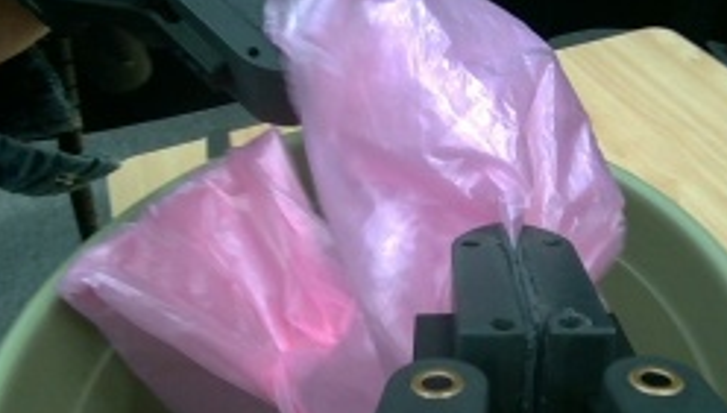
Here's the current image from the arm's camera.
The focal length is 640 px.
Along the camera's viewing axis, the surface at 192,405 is 20.6 cm out.
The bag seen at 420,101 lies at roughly 13.8 cm from the camera.
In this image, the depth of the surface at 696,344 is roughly 19.1 cm.
